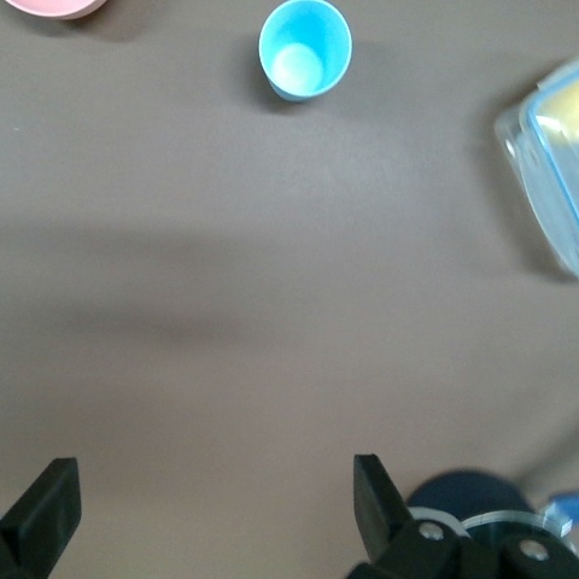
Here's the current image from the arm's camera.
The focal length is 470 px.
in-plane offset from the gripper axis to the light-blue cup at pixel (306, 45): 0.070 meters to the right and 0.265 meters up
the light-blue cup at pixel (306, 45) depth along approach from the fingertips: 0.323 meters
